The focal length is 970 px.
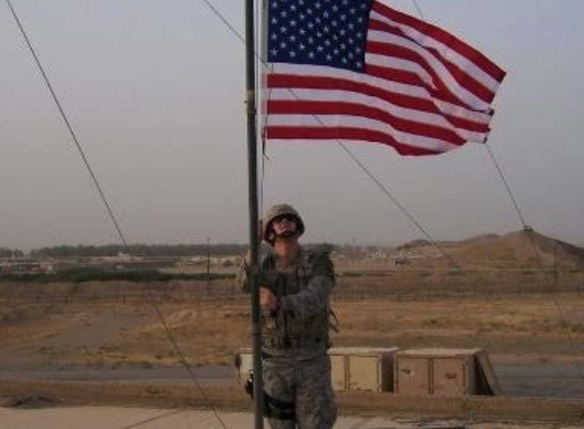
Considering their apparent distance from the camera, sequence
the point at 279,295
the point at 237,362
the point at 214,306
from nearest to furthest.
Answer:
1. the point at 279,295
2. the point at 237,362
3. the point at 214,306

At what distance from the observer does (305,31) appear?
235 inches

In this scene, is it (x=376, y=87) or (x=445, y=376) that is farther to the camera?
(x=445, y=376)

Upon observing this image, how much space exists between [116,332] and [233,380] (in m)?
26.6

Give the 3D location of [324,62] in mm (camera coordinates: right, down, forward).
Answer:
(210, -972, 6211)

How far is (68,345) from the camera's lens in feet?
138

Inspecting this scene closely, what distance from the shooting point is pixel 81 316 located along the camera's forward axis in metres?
59.1

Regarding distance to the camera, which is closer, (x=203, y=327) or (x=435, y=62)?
(x=435, y=62)

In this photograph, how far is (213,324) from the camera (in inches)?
1890

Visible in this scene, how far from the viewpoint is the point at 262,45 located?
230 inches

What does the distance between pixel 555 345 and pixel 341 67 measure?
97.1ft

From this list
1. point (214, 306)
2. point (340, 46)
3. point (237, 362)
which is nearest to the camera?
point (340, 46)

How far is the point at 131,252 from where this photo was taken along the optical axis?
8969mm

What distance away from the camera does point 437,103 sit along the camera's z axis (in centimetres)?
679

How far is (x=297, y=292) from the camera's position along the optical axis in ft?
16.9

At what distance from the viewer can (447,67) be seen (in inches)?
264

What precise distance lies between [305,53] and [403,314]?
4687 centimetres

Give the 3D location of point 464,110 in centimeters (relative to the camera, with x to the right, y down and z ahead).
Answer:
(122, -74, 686)

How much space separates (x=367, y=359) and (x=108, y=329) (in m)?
41.5

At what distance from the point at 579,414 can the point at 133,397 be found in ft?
14.4

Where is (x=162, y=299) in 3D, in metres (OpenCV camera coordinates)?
(-9.95, 6.58, 74.94)

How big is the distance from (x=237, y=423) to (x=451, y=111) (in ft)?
11.4
